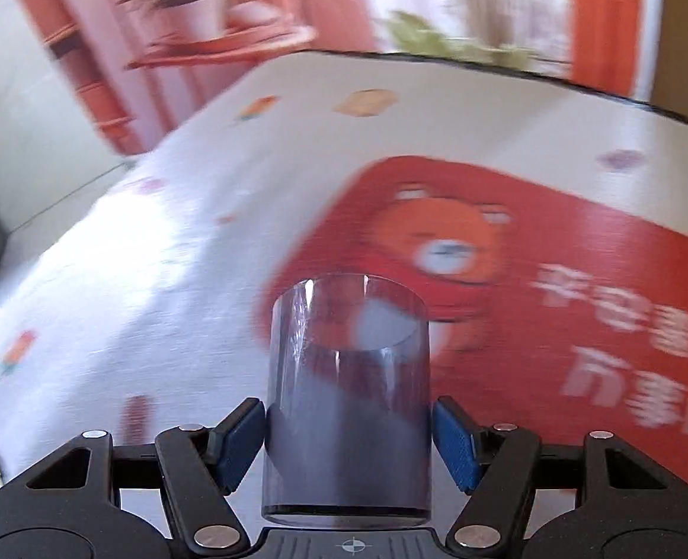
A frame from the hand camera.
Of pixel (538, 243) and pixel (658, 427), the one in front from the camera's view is pixel (658, 427).
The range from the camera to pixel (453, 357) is 0.22 metres.
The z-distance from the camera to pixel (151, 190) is 0.38 metres.
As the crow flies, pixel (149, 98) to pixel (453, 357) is 0.95 metres.
